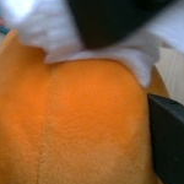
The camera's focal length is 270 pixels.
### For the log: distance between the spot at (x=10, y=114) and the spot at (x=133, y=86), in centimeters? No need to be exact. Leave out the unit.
4

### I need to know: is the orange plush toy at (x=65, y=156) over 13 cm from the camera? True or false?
False.

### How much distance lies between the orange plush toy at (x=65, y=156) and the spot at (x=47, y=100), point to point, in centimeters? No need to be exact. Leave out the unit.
2

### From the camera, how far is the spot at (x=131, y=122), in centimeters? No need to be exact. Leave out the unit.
9

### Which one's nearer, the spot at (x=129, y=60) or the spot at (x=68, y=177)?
spot at (x=68, y=177)

